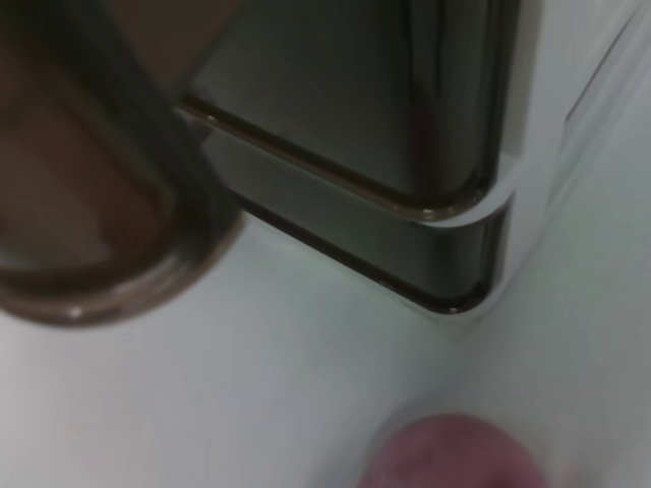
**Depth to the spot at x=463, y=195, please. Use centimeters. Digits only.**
15.9

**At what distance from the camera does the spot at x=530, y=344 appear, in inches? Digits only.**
10.0

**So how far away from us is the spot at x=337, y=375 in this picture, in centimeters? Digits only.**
26.1

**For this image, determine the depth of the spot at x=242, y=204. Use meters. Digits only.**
0.284

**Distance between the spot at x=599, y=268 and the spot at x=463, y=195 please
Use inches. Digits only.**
5.1

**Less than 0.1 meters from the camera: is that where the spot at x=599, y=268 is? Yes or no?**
No.

